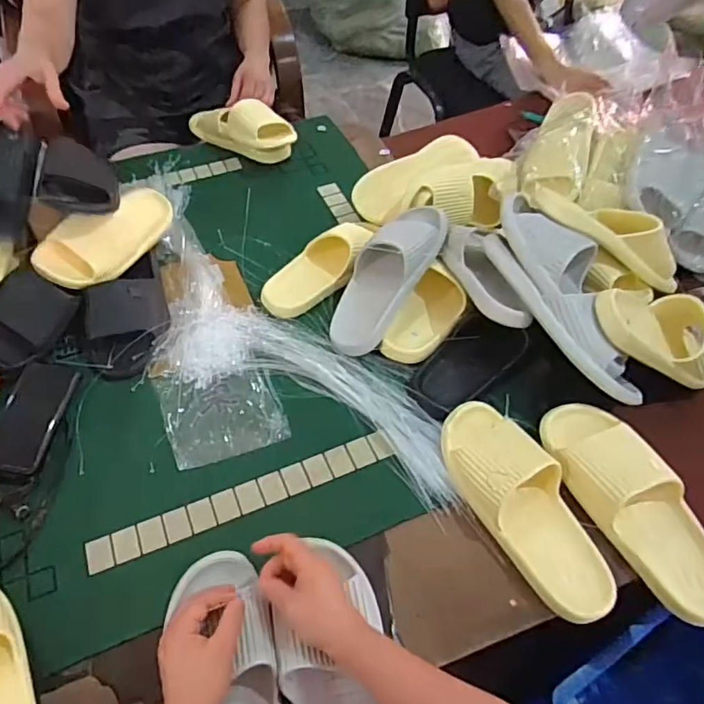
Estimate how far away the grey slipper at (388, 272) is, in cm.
77.6
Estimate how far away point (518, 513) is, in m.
0.574
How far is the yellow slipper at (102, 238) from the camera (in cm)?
83.6
